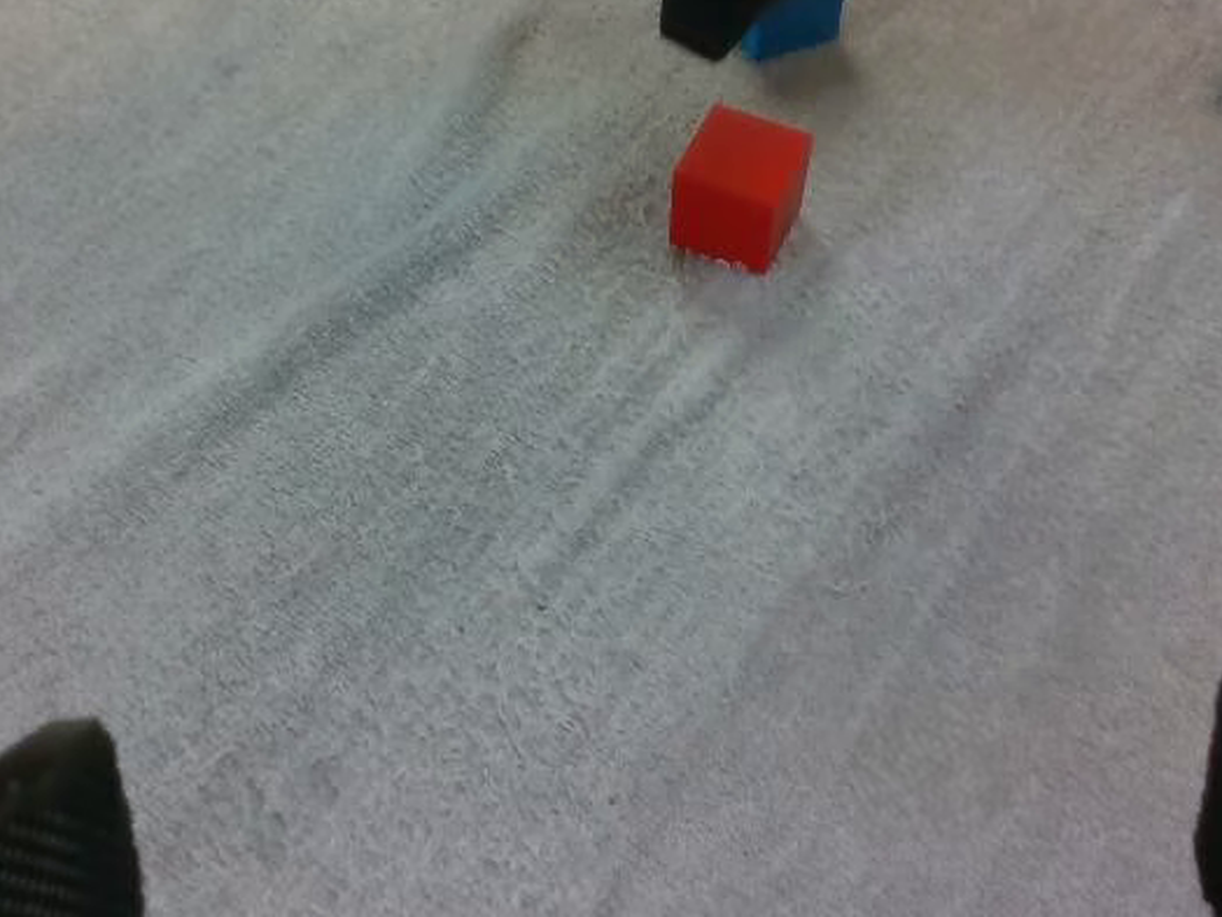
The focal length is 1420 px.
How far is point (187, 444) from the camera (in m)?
0.47
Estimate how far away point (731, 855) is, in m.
0.38
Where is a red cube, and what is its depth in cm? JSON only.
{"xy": [740, 185], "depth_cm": 48.6}
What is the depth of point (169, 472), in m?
0.46
